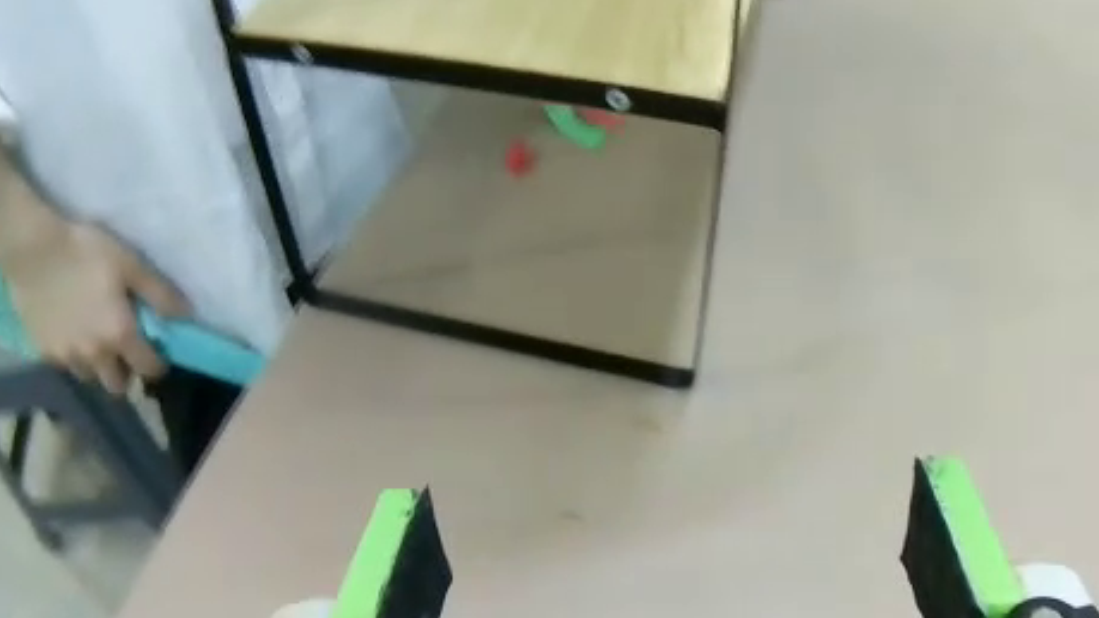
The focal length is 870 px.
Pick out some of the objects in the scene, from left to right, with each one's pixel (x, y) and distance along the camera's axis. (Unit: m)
red toy: [520, 156]; 0.522 m
green toy: [585, 135]; 0.534 m

